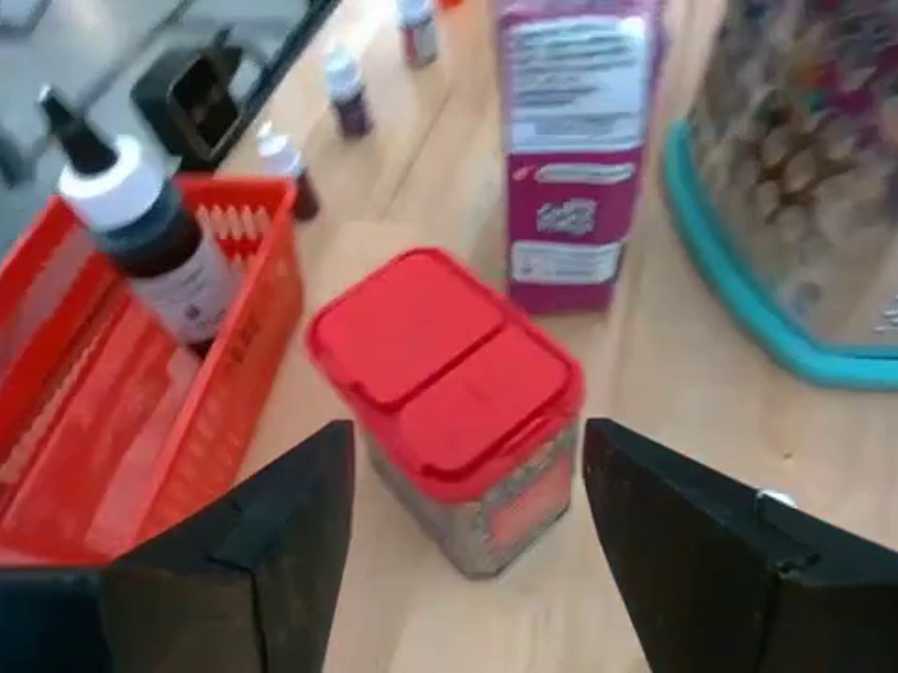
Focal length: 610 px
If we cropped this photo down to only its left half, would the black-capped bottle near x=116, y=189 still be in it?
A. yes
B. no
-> A.
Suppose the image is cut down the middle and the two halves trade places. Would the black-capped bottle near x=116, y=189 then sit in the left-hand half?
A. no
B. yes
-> A.
